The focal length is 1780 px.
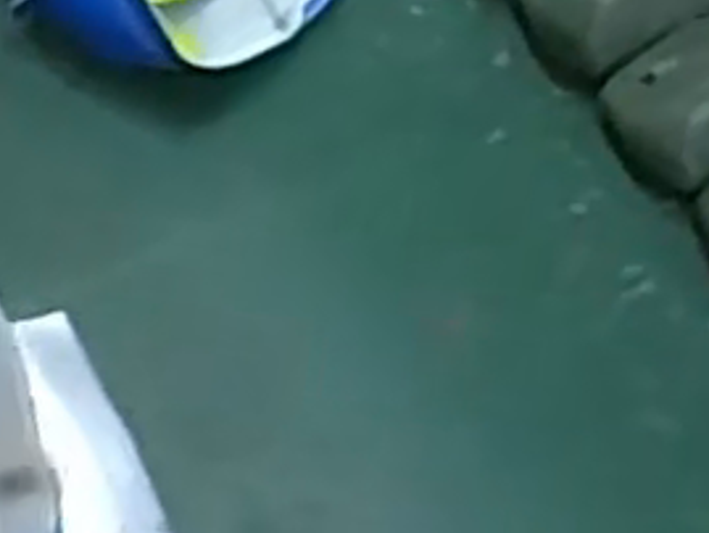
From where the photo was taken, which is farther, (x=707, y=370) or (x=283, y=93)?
(x=283, y=93)

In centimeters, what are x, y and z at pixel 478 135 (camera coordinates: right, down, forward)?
(5.8, -6.1, 82.6)

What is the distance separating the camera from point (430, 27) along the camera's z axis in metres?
0.87

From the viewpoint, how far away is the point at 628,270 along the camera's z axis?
2.563 feet

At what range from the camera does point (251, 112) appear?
32.75 inches

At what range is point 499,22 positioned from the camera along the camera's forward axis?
0.87 meters

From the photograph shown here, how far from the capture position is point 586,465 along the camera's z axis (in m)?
0.72

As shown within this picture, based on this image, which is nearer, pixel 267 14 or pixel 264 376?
pixel 264 376

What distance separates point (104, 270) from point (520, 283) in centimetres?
18.4

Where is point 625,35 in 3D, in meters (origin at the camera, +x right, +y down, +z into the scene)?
(0.126, -0.107, 0.821)

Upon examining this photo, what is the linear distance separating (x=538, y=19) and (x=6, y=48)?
0.25 meters

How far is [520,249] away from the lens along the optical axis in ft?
2.59

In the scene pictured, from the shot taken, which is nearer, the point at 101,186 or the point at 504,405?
the point at 504,405

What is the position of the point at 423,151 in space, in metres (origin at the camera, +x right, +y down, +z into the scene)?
(0.032, -0.053, 0.822)

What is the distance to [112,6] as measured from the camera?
2.612 ft

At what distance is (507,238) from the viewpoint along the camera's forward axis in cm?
79.4

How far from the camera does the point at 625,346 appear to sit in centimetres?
75.7

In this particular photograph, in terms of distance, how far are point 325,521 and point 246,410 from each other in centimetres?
6.4

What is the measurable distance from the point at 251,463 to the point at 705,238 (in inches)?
8.79

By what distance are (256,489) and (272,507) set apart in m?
0.01
